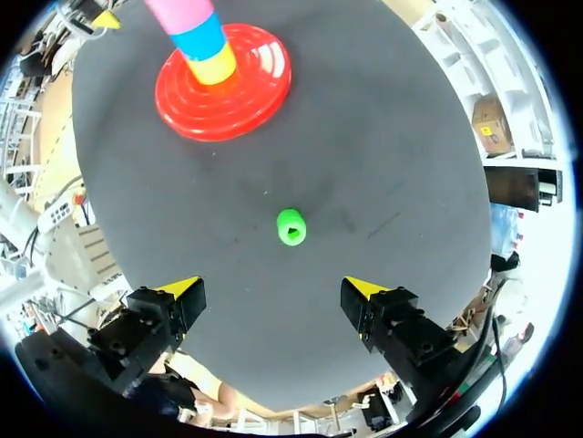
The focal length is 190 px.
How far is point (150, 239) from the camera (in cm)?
22.5
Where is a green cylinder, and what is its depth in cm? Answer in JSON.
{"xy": [290, 227], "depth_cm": 16.8}
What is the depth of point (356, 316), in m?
0.084
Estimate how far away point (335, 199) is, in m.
0.214
